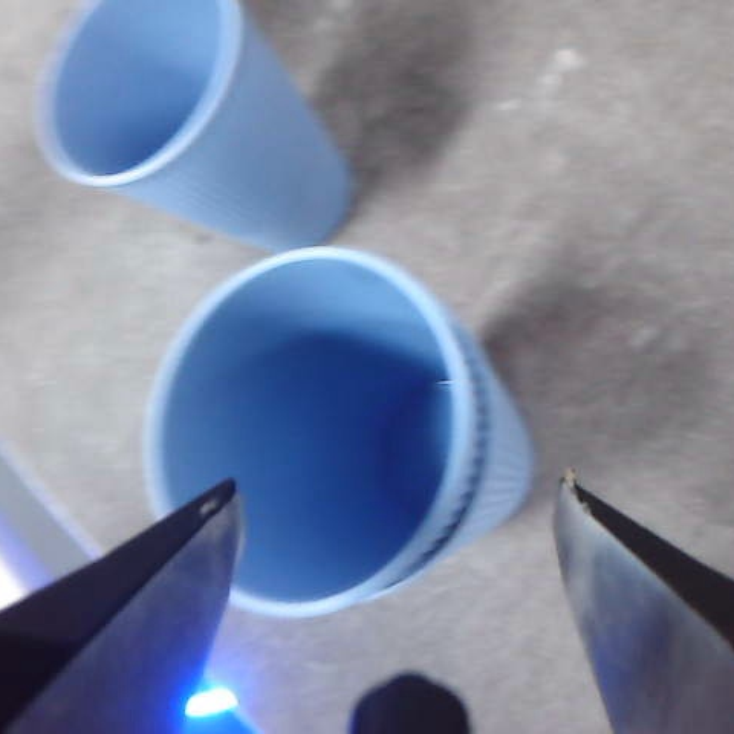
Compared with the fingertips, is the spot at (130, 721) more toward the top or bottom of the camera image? Bottom
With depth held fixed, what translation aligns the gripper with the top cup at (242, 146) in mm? Left: 53 mm; up: 57 mm
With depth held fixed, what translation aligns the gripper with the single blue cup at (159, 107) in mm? Left: 97 mm; up: 68 mm
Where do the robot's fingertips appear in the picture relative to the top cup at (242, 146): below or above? Below
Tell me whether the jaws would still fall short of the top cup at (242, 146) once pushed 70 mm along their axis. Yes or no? Yes
